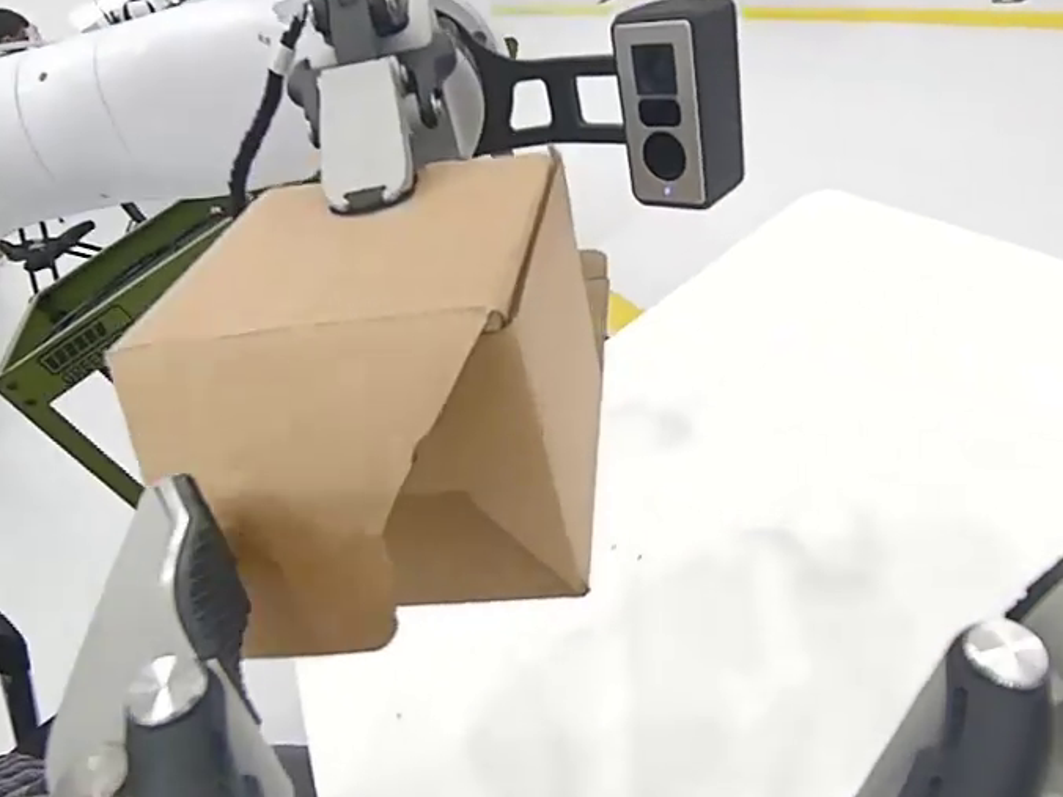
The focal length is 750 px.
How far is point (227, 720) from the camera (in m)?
0.077
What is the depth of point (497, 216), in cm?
17.8
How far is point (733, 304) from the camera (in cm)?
61.0
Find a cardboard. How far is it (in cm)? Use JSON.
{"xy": [379, 393], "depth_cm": 14.5}
